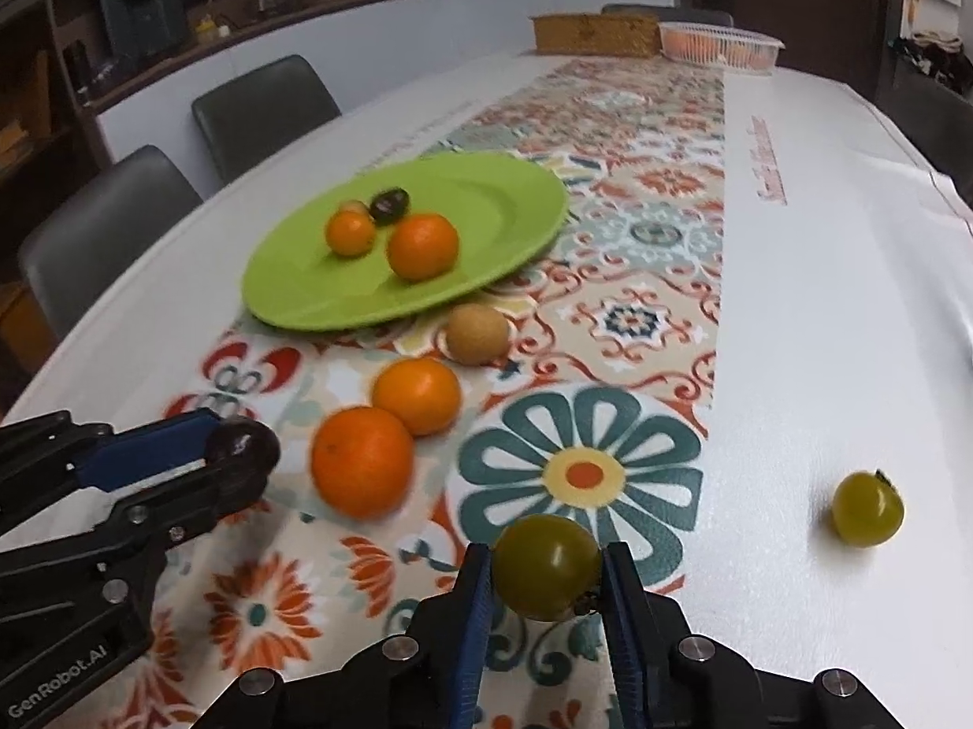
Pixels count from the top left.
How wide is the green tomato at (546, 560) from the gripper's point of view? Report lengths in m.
I'd estimate 0.026m.
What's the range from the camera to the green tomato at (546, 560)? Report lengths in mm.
It's 107mm away.
